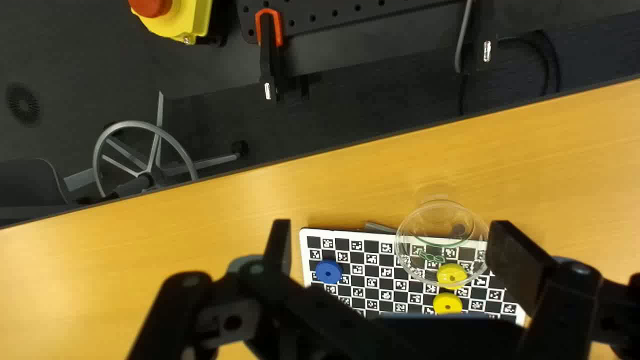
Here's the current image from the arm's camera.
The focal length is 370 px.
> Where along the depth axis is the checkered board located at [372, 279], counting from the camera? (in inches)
About 20.2 inches.
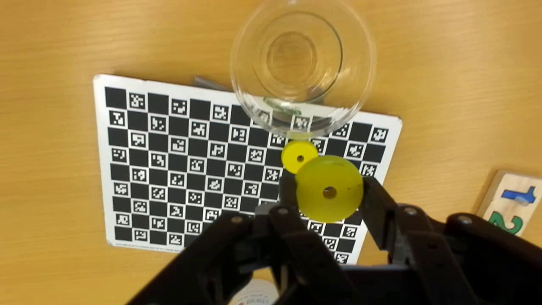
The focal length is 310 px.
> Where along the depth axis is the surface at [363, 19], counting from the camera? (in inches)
About 11.5 inches.
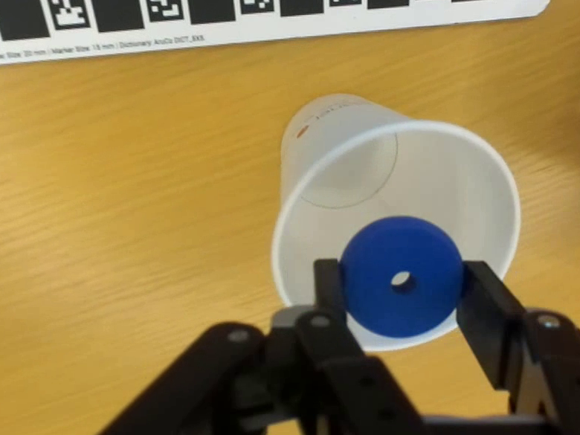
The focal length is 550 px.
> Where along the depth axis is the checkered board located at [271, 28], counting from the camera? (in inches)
About 9.8 inches.
